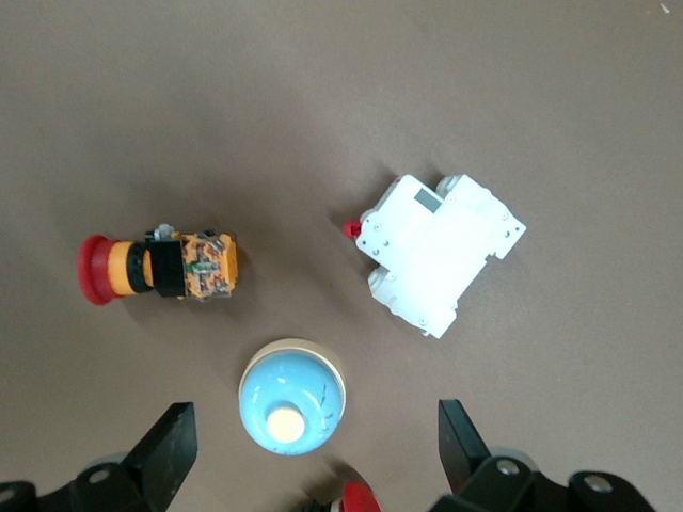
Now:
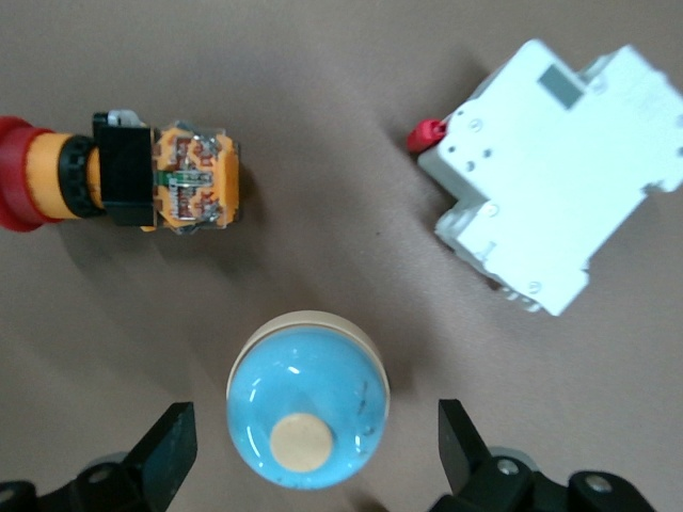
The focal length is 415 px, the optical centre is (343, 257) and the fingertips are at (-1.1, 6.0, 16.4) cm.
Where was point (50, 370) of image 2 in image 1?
[121, 387]
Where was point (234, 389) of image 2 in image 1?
[243, 394]
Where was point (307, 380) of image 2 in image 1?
[289, 385]
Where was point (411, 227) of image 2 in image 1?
[352, 280]
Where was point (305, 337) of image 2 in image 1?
[287, 358]
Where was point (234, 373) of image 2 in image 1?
[242, 384]
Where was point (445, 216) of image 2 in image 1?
[373, 273]
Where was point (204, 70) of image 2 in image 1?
[209, 188]
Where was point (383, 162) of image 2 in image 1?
[331, 240]
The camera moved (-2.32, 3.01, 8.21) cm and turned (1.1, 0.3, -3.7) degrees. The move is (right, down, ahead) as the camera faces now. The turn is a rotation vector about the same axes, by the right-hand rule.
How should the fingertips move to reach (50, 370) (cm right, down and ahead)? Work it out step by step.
Same point in image 1: (121, 387)
Lens distortion: small
Without the rotation = (121, 387) rotated by (-1.1, -0.3, 3.7) degrees = (109, 381)
Parallax in x = 109 − 50 = 59 px
Pixels from centre = 109 − 343 = -234 px
Depth = (focal length × move right − pixels from centre × move ahead) ÷ parallax = (415 × (-2.32) − (-234) × 8.21) ÷ 59 = (-962.8 − (-1921.14)) ÷ 59 = 958.34 ÷ 59 = 16.2 cm
Right of the camera ≈ -11.6 cm
Down from the camera ≈ 4.5 cm
From the fingertips = (right, down, depth) − fingertips = (-11.6, 4.5, 16.2) − (-1.1, 6.0, 16.4) = (-10.5, -1.5, -0.2) cm
Would the fingertips close on that exact spot? no
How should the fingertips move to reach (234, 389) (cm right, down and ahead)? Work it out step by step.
Same point in image 1: (243, 394)
Lens distortion: small
Without the rotation = (243, 394) rotated by (-1.1, -0.3, 3.7) degrees = (231, 396)
Parallax in y = 396 − 389 = 7 px, too small to triangulate
Depth ≈ 14.4 cm
Right of the camera = (x − centre x) × depth ÷ focal length = (234 − 343) × 14.4 ÷ 415 = -3.8 cm
Down from the camera = (y − centre y) × depth ÷ focal length = (389 − 257) × 14.4 ÷ 415 = 4.6 cm
From the fingertips = (right, down, depth) − fingertips = (-3.8, 4.6, 14.4) − (-1.1, 6.0, 16.4) = (-2.7, -1.4, -2.0) cm
Would the fingertips close on that exact spot? maybe
